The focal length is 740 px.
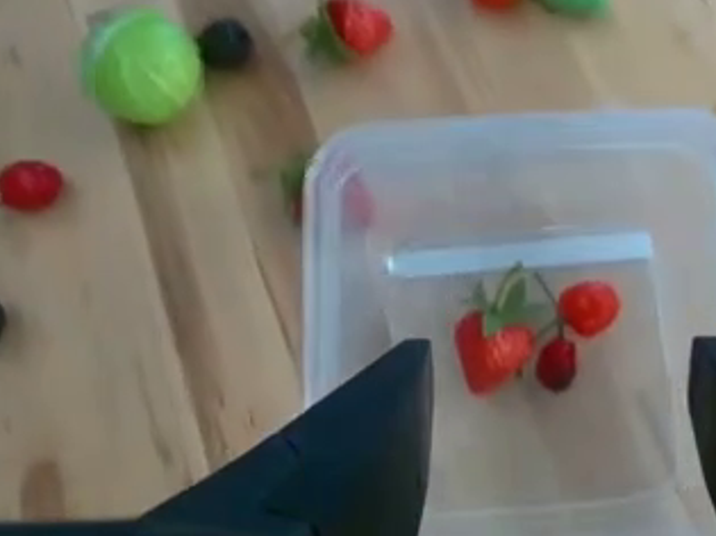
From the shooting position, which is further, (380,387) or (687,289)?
(687,289)

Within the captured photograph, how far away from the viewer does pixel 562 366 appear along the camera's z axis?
0.965ft

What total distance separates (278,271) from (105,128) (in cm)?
10.9

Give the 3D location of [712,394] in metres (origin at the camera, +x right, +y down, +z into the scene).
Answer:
(0.046, 0.017, 0.091)

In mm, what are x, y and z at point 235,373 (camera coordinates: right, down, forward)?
(-49, 44, 326)

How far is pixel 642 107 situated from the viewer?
33.3 centimetres

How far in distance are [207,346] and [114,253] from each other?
61 millimetres

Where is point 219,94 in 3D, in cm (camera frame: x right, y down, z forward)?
(-6.3, -8.2, 36.4)

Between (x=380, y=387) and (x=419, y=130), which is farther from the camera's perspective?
(x=419, y=130)

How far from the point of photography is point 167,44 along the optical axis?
34.0 cm

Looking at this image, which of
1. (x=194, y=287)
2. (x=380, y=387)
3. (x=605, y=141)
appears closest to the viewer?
(x=380, y=387)

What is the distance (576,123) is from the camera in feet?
0.89

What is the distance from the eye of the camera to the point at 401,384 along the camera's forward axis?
0.292 feet

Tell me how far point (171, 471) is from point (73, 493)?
0.127 feet

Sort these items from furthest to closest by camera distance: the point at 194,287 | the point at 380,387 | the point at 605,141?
the point at 194,287 > the point at 605,141 > the point at 380,387

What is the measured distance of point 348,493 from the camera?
67 millimetres

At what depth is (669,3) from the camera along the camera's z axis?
0.35 meters

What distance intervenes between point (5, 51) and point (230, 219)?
0.14 m

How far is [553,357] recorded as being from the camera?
0.29 m

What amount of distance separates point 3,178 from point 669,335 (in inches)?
11.51

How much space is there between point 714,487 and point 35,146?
0.35 m

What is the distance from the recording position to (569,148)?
28.1cm

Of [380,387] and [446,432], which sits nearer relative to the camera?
[380,387]
